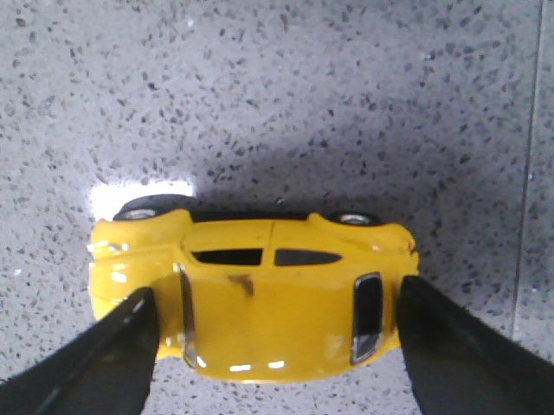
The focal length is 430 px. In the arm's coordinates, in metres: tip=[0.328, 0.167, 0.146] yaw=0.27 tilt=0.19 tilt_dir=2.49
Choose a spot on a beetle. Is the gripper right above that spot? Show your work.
Beetle: pixel (269, 303)
Going straight down, the gripper lands at: (285, 314)
Error right in the image ≈ -0.003 m
Error up in the image ≈ 0.006 m
Image right, in the arm's axes = (cos(yaw), sin(yaw)) = (cos(0.27), sin(0.27)) = (0.964, 0.267)
Image up, in the arm's axes = (-sin(yaw), cos(yaw)) = (-0.267, 0.964)
Move = error right · image right + error up · image up = -0.003 · (0.964, 0.267) + 0.006 · (-0.267, 0.964) = (-0.004, 0.005) m
Goal = tip + move = (0.328, 0.167) + (-0.004, 0.005) = (0.324, 0.172) m
Distance to move = √((-0.004)² + 0.005²) = 0.006 m
Lined up (within 0.02 m)? 0.006 < 0.02, so yes
